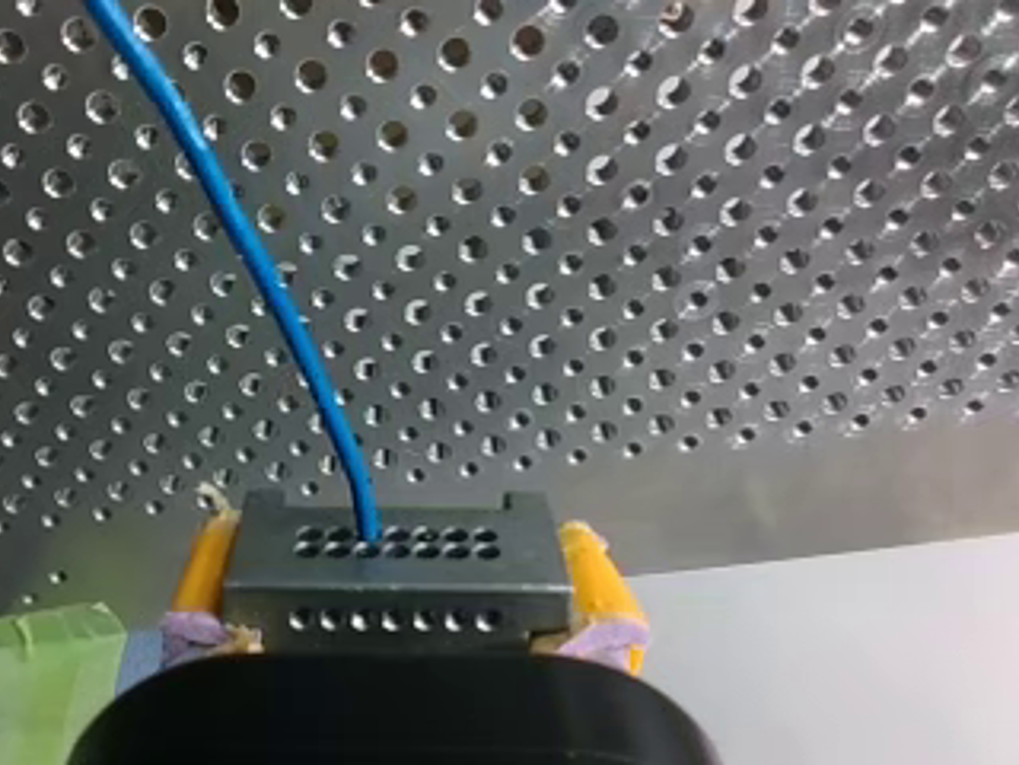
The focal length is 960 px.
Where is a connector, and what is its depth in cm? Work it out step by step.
Pixel: (393, 562)
Endpoints: (224, 570), (565, 570)
Size in pixels = 565 - 224 = 341 px
Physical size ≈ 4.0 cm
Distance = focal length · physical size / size in pixels = 960 · 4.0 / 341 = 11.3 cm
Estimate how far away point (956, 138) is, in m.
0.283
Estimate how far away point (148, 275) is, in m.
0.305
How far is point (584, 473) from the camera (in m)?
0.358
